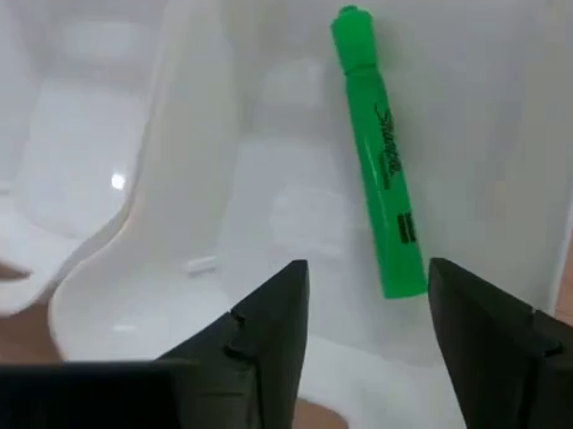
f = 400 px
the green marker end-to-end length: 12.4 centimetres
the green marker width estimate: 1.5 centimetres
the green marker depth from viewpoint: 16.6 centimetres
